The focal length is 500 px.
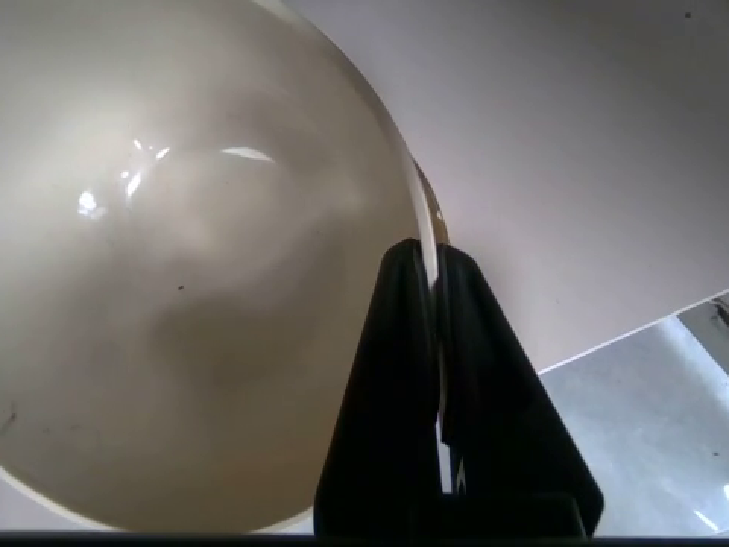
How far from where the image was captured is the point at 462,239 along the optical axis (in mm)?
179

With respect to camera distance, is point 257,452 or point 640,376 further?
point 640,376

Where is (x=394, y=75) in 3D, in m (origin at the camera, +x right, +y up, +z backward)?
(0.012, 0.078, -0.195)

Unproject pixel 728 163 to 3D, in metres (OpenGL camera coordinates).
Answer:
(0.115, 0.035, -0.150)

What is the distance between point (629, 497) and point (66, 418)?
1.739ft

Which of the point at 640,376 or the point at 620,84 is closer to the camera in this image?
the point at 620,84

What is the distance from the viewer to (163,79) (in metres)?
0.150

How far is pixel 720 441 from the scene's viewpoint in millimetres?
467

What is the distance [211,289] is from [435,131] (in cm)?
9.9

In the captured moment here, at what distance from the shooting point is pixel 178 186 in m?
0.171

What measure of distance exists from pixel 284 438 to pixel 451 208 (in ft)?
0.318

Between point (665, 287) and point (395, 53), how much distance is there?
0.131m

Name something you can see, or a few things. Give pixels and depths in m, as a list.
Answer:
- bowl (151, 260): 0.173 m

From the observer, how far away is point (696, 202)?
0.500 feet

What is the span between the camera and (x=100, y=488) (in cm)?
14.3

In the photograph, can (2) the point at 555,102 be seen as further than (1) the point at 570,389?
No

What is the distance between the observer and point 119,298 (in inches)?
6.68

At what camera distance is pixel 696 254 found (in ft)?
0.496
